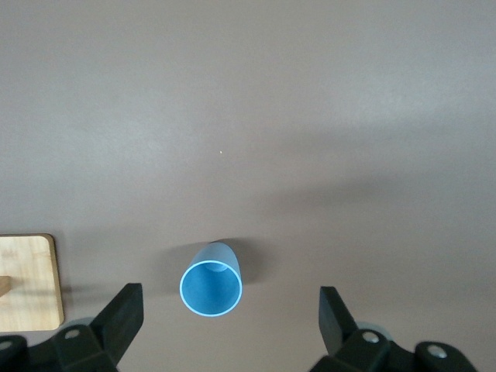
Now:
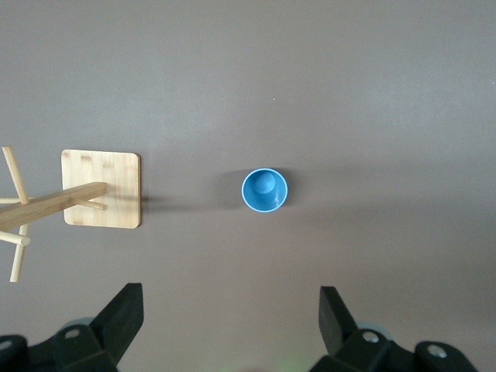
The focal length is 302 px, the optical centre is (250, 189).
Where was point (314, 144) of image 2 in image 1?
[277, 205]
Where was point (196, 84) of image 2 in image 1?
[116, 141]
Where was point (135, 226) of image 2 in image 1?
[56, 326]
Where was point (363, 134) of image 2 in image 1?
[338, 187]
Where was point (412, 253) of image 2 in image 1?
[410, 324]
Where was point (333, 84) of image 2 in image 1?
[295, 127]
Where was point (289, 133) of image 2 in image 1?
[244, 194]
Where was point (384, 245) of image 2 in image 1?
[375, 318]
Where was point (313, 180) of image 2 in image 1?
[280, 249]
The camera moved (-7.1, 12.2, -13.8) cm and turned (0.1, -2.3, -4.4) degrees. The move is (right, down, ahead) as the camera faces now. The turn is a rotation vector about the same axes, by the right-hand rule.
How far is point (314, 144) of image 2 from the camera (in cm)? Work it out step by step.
Match in image 1: (277, 205)
Lens distortion: small
Corrected for the turn = (277, 205) rotated by (-0.1, 2.3, 4.4) degrees = (288, 208)
Disparity in y = 208 − 144 = 64 px
Pixels from centre = 208 − 189 = 19 px
Depth = (focal length × move down − pixels from centre × move ahead) / disparity = (302 × 12.2 − 19 × (-13.8)) / 64 = (3684.4 − (-262.2)) / 64 = 3946.6 / 64 = 61.7 cm
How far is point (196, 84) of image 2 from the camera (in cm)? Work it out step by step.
Match in image 1: (116, 141)
Lens distortion: small
Corrected for the turn = (116, 141) rotated by (-0.1, 2.3, 4.4) degrees = (134, 133)
Disparity in x = 134 − 196 = -62 px
Pixels from centre = 134 − 250 = -116 px
Depth = (focal length × move right − pixels from centre × move ahead) / disparity = (302 × (-7.1) − (-116) × (-13.8)) / (-62) = (-2144.2 − 1600.8) / (-62) = -3745 / (-62) = 60.4 cm
